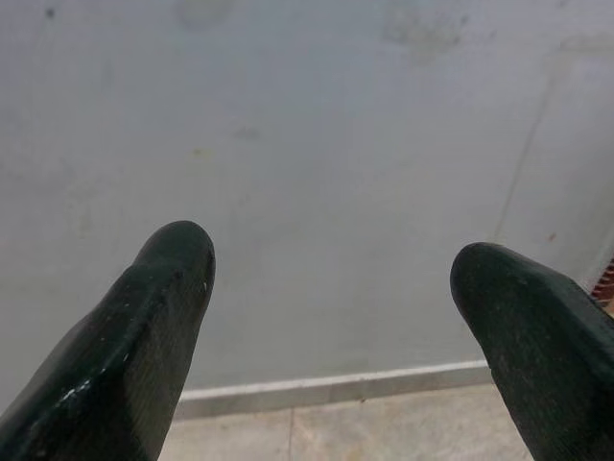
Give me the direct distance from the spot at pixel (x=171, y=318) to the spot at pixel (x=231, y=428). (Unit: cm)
Roughly 94.6 cm in a straight line.
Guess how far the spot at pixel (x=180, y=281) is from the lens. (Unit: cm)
Close to 7.6 cm.
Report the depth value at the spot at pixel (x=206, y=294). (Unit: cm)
9.5 cm.
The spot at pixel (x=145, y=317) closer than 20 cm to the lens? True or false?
True
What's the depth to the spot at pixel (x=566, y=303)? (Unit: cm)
Maybe 6.8 cm.
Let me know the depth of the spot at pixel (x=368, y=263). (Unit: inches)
Approximately 29.7 in.
